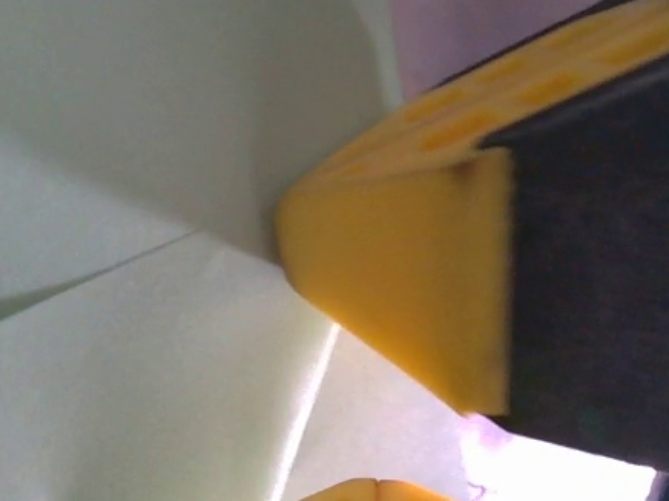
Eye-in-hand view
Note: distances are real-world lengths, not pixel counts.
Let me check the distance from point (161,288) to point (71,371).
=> 1.5 cm
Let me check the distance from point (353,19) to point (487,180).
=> 4.9 cm
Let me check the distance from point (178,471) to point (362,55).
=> 7.1 cm
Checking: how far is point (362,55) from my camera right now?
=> 10.1 cm
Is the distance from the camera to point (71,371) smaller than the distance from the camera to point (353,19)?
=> Yes
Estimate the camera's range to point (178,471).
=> 8.8 cm
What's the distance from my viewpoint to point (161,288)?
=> 8.3 cm
